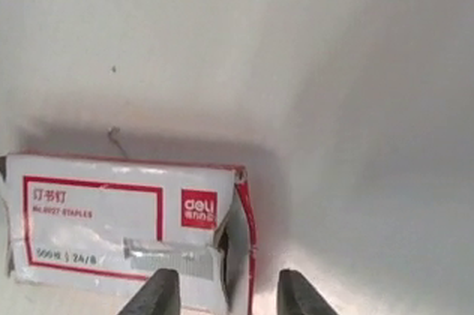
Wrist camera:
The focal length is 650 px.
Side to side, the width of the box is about 1.5 inches.
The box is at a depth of 6.9 inches.
